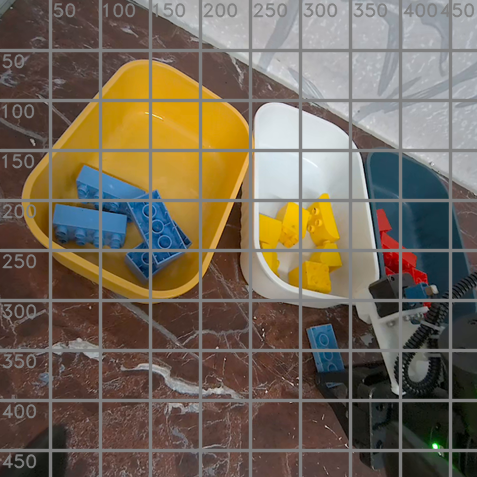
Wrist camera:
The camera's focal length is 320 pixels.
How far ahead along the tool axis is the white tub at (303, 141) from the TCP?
16.7 in
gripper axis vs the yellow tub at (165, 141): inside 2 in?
nope
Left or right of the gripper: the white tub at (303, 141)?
right
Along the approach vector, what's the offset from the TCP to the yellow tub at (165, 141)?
14.3 in
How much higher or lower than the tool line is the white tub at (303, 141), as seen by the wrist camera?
up by 1.0 in
